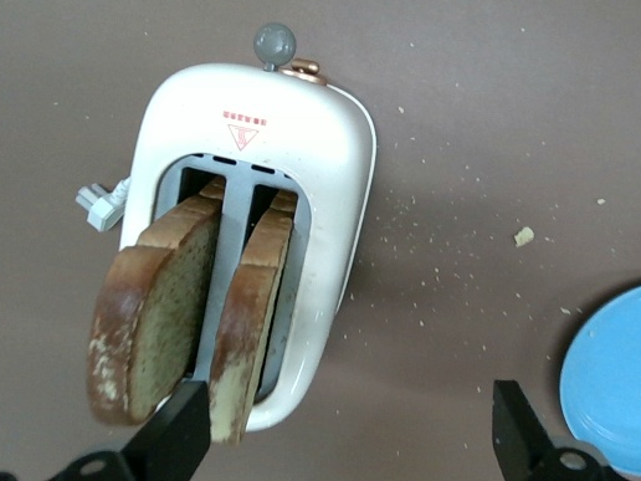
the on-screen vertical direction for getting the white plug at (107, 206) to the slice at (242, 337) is down
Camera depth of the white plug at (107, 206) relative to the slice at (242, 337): farther.
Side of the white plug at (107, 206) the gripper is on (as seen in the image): right
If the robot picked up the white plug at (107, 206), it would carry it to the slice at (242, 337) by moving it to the right in the frame.
